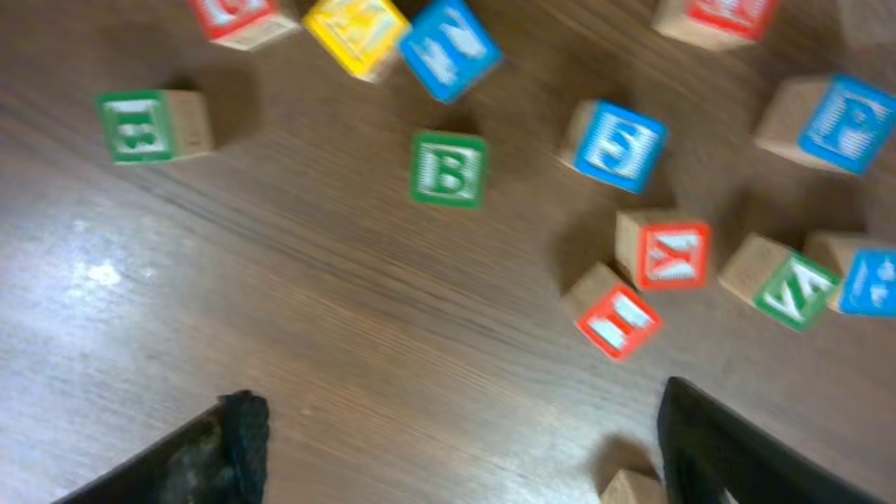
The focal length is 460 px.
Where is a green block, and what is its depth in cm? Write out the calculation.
Position in the image: (450, 163)
Edges: (412, 166), (486, 173)
Size in pixels = √((486 - 412)² + (173 - 166)²) = 74 px
Actual size ≈ 3.2 cm
Distance = focal length · actual size / size in pixels = 460 · 3.2 / 74 = 19.9 cm
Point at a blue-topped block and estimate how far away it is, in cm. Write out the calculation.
Position in the image: (620, 147)
Edges: (585, 133), (655, 162)
Size in pixels = √((655 - 585)² + (162 - 133)²) = 76 px
Actual size ≈ 3.3 cm
Distance = focal length · actual size / size in pixels = 460 · 3.3 / 76 = 20.0 cm
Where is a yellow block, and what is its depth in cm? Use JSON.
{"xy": [359, 27], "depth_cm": 18.1}
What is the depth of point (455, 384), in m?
0.264
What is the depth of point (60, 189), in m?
0.238
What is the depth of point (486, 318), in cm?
25.1
